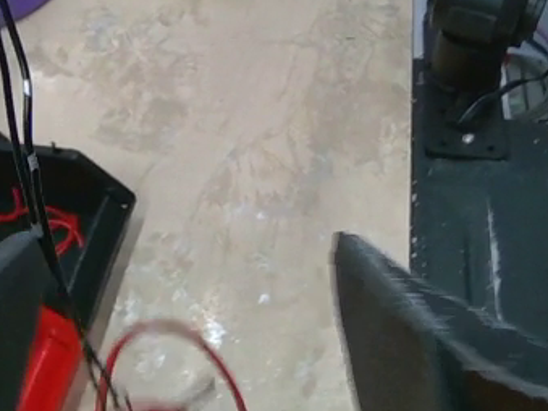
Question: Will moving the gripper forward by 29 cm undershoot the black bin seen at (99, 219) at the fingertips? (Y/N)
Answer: N

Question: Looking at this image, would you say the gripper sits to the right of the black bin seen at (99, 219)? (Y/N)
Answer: Y

